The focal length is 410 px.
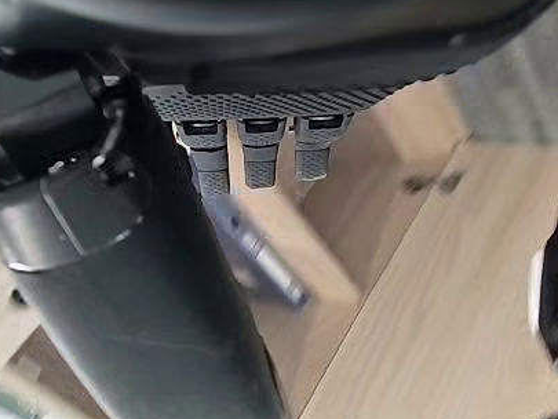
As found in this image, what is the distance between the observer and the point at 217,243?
73 mm

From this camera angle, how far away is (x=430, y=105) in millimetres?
727

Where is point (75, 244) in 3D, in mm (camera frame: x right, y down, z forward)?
(-27, 5, 52)

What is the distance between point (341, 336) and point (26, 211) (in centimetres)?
62.9

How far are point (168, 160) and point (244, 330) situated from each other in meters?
0.035

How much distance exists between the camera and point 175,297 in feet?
0.203

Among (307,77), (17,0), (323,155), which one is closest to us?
(17,0)

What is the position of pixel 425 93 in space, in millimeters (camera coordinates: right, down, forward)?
(227, -184, 717)

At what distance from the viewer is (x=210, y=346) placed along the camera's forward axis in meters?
0.069

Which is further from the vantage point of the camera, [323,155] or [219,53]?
[323,155]

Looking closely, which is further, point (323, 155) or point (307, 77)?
point (323, 155)

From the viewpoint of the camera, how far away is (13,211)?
0.049 metres

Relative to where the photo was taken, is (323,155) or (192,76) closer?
(192,76)

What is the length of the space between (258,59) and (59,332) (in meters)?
0.050

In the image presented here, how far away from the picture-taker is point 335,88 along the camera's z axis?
6.8 centimetres

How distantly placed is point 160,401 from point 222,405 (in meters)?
0.012

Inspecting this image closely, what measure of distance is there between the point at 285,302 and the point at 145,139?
25.33 inches

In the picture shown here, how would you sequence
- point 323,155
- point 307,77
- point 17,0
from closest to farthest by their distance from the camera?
point 17,0
point 307,77
point 323,155

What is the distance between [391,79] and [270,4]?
2.6 cm

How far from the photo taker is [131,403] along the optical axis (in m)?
0.071

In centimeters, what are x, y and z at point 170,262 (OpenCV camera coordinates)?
(-1.6, 0.8, 6.0)

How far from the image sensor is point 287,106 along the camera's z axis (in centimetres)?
8.0

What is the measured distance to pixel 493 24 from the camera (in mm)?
56
